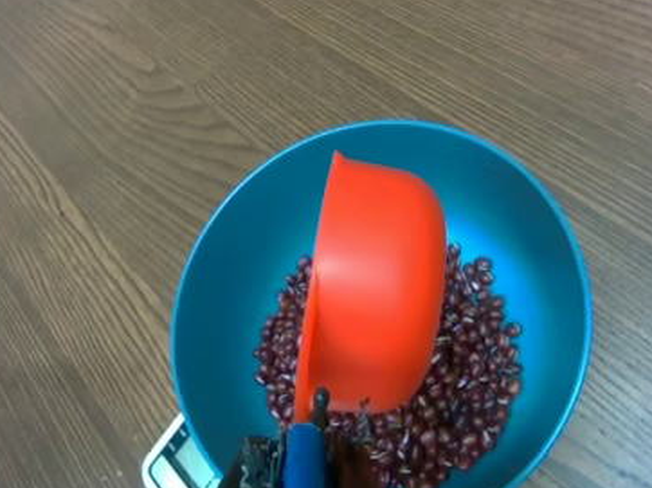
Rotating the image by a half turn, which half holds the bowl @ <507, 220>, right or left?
left
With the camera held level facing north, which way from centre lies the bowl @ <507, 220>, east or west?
east
